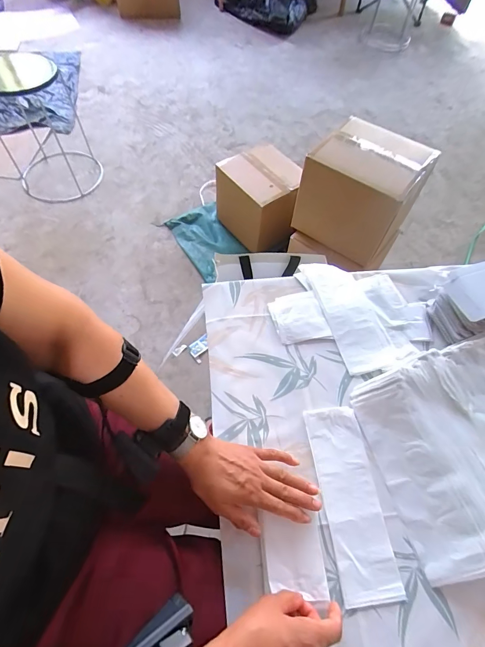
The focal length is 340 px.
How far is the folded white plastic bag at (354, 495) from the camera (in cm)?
48.8
